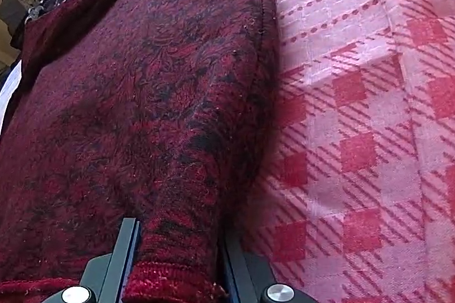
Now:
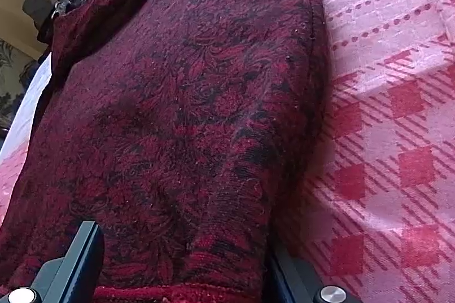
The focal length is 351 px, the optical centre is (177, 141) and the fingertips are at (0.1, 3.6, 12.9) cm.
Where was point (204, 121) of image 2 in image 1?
[159, 117]
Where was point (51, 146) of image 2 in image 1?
[18, 148]
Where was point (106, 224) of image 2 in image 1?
[66, 218]
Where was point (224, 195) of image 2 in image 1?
[170, 181]
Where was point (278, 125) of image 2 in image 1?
[222, 113]
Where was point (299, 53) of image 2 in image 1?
[246, 47]
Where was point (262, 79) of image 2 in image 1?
[210, 73]
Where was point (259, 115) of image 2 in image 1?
[203, 106]
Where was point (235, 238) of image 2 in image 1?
[179, 218]
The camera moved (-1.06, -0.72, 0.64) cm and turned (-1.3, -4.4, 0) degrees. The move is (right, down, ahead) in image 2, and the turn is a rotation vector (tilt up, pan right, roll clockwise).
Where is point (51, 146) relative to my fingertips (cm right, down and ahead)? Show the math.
Match in image 1: (18, 148)
Lens distortion: too large to triangulate
Depth ≈ 34.7 cm
Right of the camera ≈ -13.1 cm
Down from the camera ≈ 0.6 cm
From the fingertips = (right, down, depth) − fingertips = (-13.1, 0.6, 34.7) − (0.1, 3.6, 12.9) = (-13.2, -3.0, 21.8) cm
Between the fingers? no
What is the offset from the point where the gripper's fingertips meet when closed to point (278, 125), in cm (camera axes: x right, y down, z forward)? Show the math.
Match in image 1: (222, 113)
Lens distortion: too large to triangulate
Depth ≈ 12.3 cm
Right of the camera = (x − centre x) × depth / focal length = (278 − 177) × 12.3 / 351 = 3.5 cm
Down from the camera = (y − centre y) × depth / focal length = (125 − 141) × 12.3 / 351 = -0.6 cm
From the fingertips = (right, down, depth) − fingertips = (3.5, -0.6, 12.3) − (0.1, 3.6, 12.9) = (3.4, -4.2, -0.6) cm
Between the fingers? no
